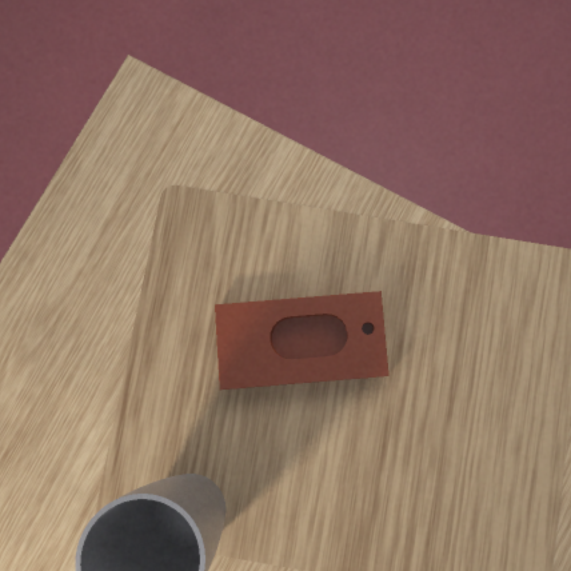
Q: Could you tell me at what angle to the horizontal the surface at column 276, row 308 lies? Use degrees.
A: 0
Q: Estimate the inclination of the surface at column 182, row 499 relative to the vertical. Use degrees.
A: 1
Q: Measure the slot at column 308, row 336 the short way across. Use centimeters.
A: 4
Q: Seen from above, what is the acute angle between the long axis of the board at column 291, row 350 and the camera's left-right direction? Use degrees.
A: 4
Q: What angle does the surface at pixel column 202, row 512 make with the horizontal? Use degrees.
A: 87
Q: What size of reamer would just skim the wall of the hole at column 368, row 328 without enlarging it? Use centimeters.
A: 1
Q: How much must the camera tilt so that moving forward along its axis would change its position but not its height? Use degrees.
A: 80
